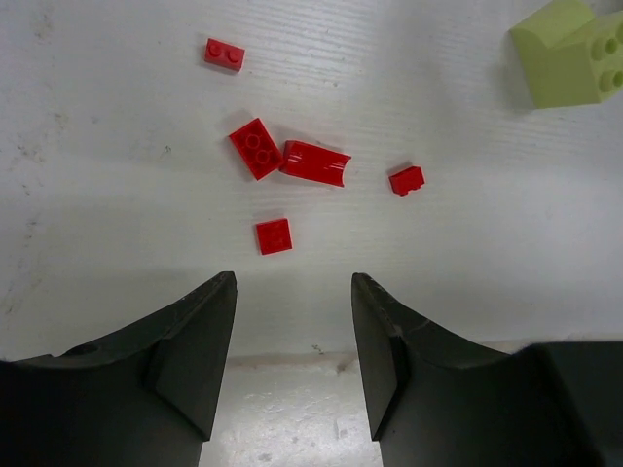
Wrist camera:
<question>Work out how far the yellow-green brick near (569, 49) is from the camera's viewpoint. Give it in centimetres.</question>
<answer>Depth: 18 cm.</answer>
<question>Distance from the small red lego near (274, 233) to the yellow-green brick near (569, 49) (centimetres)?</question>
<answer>About 17 cm.</answer>
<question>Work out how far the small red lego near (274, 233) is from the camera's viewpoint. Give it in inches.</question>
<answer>It's about 8 in away.</answer>
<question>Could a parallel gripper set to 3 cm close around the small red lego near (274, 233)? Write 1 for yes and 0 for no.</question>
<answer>1</answer>
